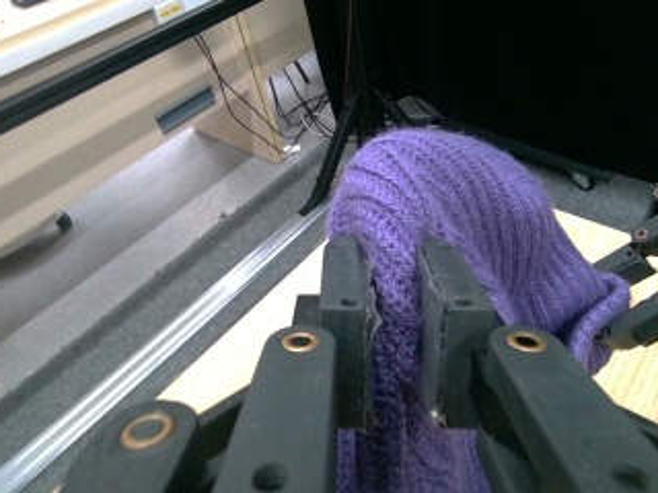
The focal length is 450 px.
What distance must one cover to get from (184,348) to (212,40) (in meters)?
0.90

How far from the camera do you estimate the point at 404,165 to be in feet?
0.40

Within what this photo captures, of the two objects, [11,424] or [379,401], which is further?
[11,424]

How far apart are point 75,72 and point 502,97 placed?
116.0 centimetres

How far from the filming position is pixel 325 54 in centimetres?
151.2

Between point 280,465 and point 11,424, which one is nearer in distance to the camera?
point 280,465

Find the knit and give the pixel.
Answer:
[399, 309]

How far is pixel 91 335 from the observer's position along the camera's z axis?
4.266ft

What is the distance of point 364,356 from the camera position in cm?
8.0

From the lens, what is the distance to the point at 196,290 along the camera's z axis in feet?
4.43

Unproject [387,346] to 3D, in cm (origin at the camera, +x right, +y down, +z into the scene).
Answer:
(1.2, 2.0, 9.0)

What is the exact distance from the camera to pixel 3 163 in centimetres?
107.4

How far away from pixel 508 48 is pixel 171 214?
122.1 centimetres

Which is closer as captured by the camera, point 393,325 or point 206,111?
point 393,325

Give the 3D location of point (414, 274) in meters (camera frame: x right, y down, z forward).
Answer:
(0.018, 0.006, 0.094)

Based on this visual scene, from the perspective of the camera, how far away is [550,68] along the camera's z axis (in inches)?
47.69

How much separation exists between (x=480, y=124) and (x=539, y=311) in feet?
4.82

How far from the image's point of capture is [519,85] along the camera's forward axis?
131.2 centimetres
